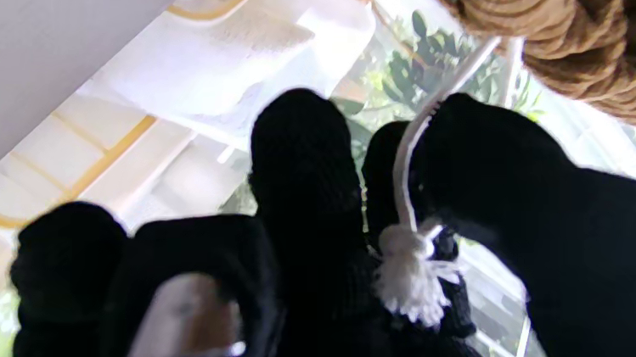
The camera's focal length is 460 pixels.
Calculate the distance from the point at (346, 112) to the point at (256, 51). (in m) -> around 0.142 metres
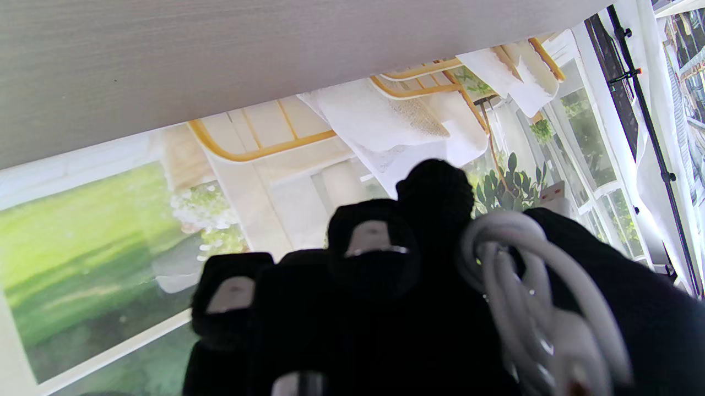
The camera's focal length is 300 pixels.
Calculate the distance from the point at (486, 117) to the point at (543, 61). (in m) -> around 0.324 metres
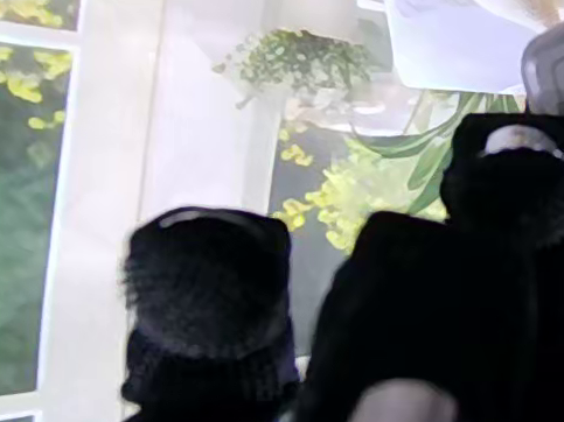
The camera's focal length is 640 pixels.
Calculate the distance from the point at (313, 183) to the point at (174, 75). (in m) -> around 0.129 metres
